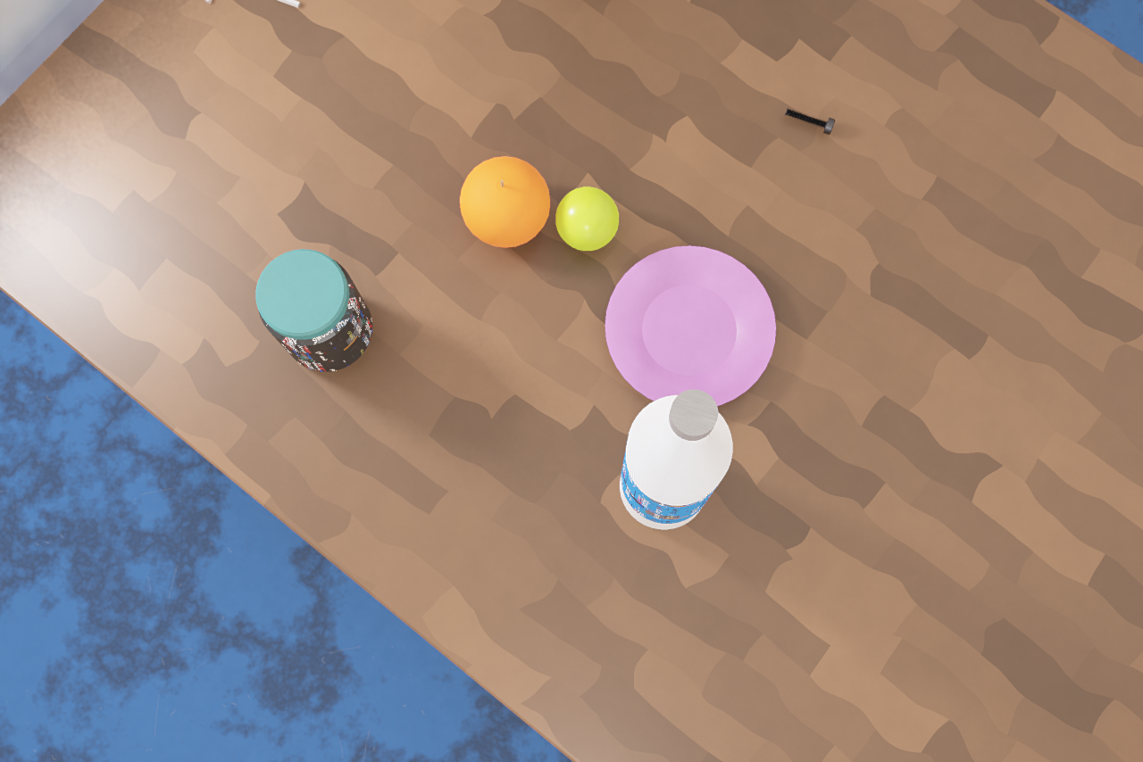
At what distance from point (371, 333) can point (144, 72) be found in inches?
13.70

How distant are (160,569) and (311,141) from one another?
37.90 inches

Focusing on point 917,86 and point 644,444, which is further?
point 917,86

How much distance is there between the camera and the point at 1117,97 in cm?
113.5

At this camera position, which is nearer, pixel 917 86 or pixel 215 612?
pixel 917 86

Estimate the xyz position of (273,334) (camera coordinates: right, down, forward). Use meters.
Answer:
(-0.244, -0.038, 0.990)

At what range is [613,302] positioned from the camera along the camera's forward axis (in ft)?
3.530

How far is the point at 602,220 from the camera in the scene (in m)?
1.056

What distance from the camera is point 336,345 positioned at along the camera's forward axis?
1.011m

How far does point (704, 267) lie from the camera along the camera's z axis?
1.087 meters

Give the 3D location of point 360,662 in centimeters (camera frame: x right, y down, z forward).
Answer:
(-31.7, 42.3, 181.2)

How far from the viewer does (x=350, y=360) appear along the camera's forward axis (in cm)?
106.3

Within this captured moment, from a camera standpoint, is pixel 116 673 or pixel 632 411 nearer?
pixel 632 411

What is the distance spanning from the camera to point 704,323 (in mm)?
1082

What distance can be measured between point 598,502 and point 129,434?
1.114 m

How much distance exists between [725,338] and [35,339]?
131.8 centimetres

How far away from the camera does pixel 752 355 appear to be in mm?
1066
